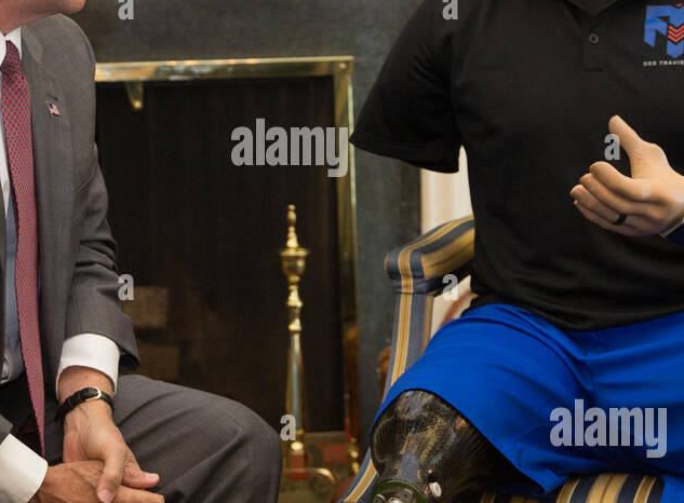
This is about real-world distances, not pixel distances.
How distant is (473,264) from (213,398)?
0.46 metres

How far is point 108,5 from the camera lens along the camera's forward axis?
294 cm

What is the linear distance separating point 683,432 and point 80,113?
0.82 metres

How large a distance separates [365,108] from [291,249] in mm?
1007

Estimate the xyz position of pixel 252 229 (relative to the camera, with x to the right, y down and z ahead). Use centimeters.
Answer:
(-20, -5, 308)

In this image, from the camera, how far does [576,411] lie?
1.70m

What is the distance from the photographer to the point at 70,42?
1787 mm

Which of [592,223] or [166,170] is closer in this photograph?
[592,223]

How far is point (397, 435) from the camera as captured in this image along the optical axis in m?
1.60

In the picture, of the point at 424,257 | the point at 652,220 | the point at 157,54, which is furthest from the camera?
the point at 157,54

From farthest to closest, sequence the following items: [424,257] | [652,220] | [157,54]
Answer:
[157,54] > [424,257] > [652,220]

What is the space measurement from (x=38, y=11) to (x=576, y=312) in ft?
2.51

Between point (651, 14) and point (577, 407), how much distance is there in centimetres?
53

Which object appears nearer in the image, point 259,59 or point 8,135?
point 8,135

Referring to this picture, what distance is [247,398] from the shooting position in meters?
3.13

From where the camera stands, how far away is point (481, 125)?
185 cm

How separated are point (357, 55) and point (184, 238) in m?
0.56

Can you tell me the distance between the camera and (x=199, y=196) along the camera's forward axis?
3.05 m

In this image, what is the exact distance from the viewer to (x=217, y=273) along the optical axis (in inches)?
121

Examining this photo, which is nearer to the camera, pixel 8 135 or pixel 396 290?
pixel 8 135

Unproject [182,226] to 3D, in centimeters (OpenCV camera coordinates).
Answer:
(-36, -6, 306)

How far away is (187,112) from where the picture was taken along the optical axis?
3.03 metres

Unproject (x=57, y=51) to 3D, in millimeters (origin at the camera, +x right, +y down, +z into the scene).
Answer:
(-365, -257, 1753)
